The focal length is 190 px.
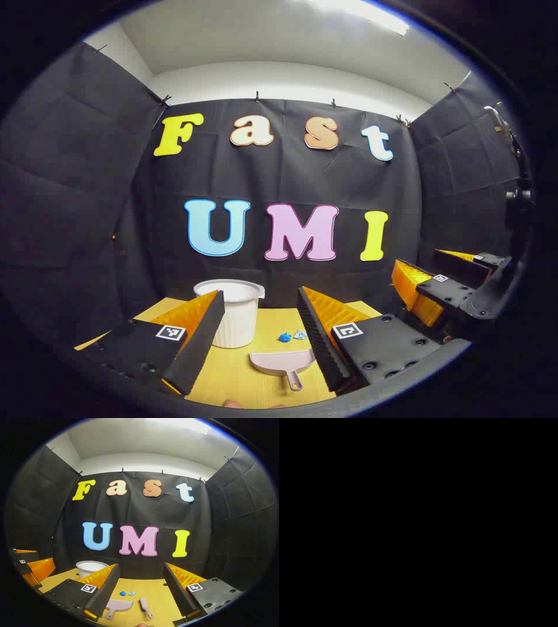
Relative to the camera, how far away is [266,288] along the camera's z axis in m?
0.802

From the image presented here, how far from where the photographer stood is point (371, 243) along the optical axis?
88.4 centimetres

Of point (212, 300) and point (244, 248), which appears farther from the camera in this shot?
point (244, 248)

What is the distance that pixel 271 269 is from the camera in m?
0.816

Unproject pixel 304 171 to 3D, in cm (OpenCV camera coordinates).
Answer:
(13.0, -21.2, 89.2)

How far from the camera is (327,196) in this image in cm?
88.3

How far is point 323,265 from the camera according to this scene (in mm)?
836

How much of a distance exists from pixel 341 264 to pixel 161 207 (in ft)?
3.112

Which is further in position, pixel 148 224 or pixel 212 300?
pixel 148 224

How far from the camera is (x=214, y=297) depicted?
11.9 cm

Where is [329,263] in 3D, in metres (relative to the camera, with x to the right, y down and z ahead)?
(0.248, 0.297, 0.841)

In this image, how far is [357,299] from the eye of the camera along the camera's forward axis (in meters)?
0.843

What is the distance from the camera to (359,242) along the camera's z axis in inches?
34.32

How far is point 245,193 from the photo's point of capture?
859 mm

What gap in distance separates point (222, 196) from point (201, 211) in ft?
0.409

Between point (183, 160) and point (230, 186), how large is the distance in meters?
0.311

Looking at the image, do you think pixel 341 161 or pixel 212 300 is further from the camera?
pixel 341 161

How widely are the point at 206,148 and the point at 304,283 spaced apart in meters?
0.910

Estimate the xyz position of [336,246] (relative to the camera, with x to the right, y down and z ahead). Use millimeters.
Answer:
(280, 206, 853)

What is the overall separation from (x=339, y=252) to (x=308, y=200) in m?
0.324

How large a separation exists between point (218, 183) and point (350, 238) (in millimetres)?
717
